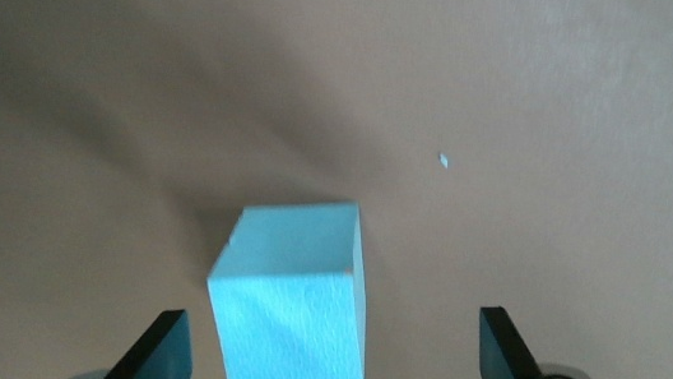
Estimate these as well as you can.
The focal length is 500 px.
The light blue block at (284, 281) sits 3.1 centimeters from the gripper's fingertips.
